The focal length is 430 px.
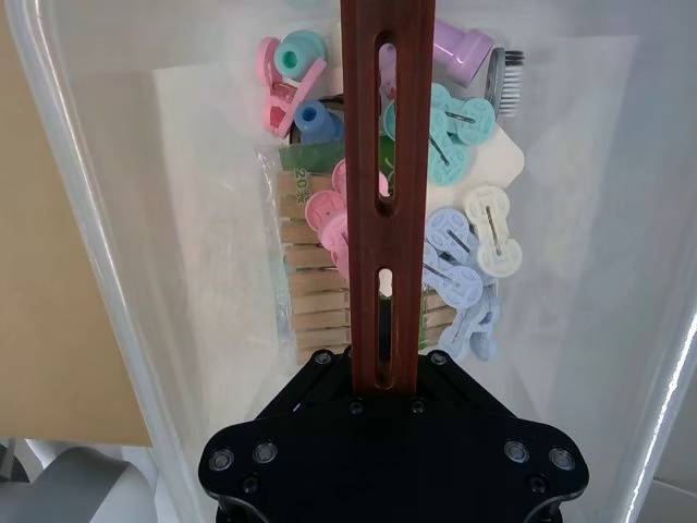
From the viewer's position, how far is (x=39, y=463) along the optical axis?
52.0cm

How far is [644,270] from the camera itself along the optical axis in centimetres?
28.2

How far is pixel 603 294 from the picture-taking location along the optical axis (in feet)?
0.95

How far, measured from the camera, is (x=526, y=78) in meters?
0.25

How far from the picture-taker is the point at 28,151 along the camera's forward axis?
0.33 meters

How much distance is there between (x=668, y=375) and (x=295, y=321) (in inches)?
7.76

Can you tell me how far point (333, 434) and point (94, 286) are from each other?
335 millimetres

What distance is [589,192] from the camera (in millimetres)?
265

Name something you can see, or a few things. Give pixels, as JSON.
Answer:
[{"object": "handle", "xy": [398, 131]}]

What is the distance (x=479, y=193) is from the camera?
25.3 centimetres

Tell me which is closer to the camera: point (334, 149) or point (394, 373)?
point (394, 373)

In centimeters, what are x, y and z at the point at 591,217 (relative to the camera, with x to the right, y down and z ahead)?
(15.7, -2.8, 27.1)

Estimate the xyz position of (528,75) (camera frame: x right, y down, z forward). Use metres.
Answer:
(0.105, -0.107, 0.245)

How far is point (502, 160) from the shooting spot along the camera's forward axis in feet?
0.82

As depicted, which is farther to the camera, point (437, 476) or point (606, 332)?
point (606, 332)

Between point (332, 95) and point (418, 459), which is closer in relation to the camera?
point (418, 459)

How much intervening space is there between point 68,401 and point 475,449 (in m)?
0.46
